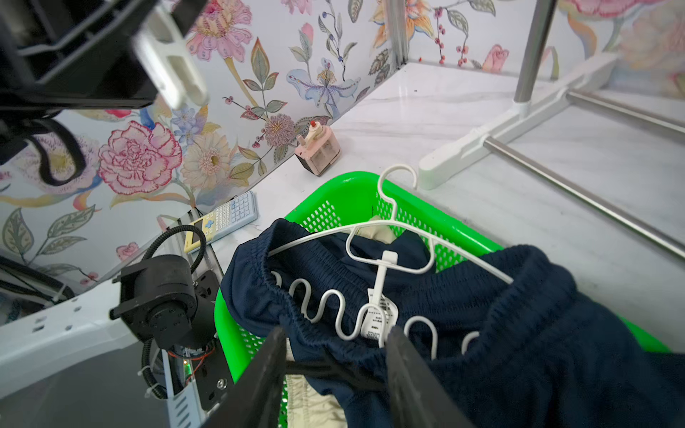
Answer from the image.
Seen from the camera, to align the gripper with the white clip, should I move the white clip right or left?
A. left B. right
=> B.
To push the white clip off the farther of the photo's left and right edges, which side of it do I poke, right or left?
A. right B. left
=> B.
